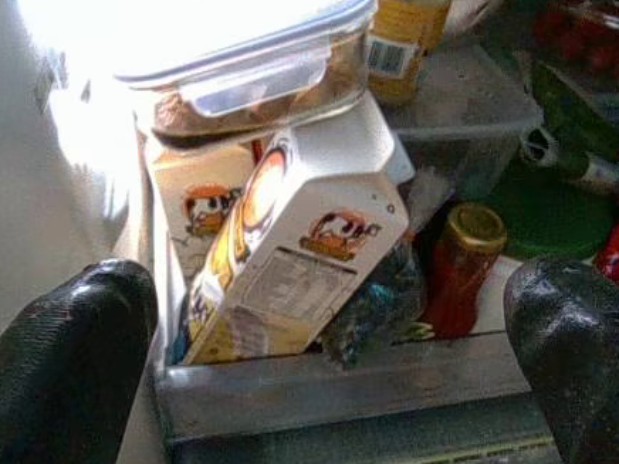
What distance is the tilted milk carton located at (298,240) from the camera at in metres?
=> 0.311 m
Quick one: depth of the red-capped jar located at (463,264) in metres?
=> 0.364 m
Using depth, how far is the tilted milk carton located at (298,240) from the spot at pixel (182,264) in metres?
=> 0.131 m
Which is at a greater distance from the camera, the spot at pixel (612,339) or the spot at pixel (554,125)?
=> the spot at pixel (554,125)
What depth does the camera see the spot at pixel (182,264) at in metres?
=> 0.409 m
